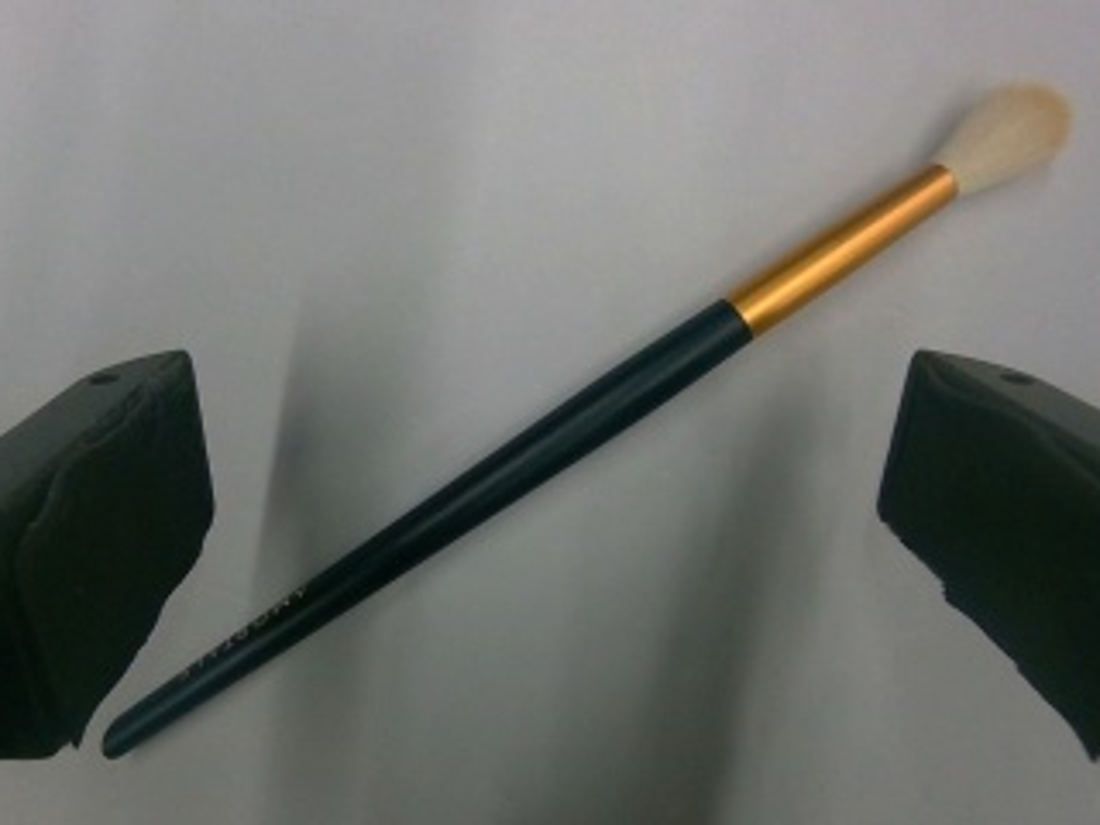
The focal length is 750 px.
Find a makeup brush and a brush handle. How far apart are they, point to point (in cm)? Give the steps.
Makeup brush: at (1008, 132), depth: about 10.7 cm
Brush handle: at (682, 355), depth: about 10.6 cm
Difference in the image plane: about 5.7 cm
Depth difference = 10.7 - 10.6 = 0.1 cm
Straight-line distance = sqrt(difference in the image plane^2 + depth difference^2) = sqrt(5.7^2 + 0.1^2) = 5.7 cm
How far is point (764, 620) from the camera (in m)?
0.112
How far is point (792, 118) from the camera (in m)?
0.110
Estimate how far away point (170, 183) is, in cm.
11.1
